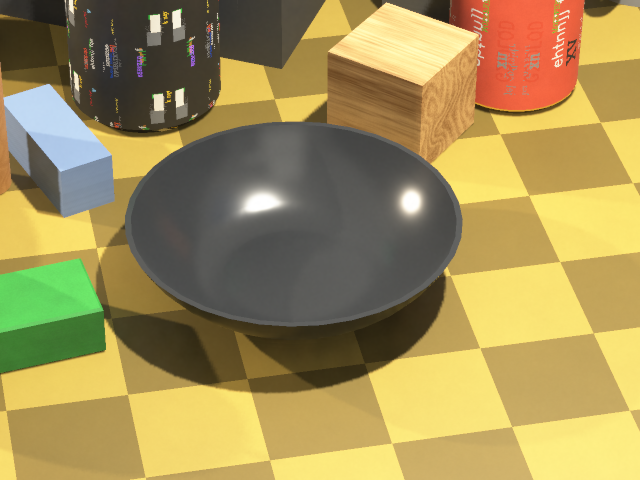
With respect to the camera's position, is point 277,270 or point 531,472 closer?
point 531,472

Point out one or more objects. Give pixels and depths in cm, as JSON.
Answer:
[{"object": "bowl", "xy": [293, 228], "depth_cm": 118.1}, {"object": "block", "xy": [58, 151], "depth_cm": 118.9}]

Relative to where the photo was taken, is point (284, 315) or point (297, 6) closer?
point (284, 315)

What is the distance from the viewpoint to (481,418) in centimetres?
107.3

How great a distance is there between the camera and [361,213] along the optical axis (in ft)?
3.88

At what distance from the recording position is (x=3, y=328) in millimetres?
1080

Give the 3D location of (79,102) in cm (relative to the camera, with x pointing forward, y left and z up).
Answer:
(125.9, 13.3, 7.6)

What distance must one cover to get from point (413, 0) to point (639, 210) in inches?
8.62

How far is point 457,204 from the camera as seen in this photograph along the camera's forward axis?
3.738 feet

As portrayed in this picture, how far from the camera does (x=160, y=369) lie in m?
1.10

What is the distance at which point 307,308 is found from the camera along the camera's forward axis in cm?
113.0

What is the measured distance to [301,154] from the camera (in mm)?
1195

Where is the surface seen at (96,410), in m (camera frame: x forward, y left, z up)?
(1.076, 0.105, -0.080)

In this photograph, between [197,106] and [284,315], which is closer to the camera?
[284,315]

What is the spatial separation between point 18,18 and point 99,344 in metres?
0.31

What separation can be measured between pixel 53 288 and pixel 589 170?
308 mm

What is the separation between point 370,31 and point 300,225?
0.12m

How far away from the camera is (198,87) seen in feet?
4.09
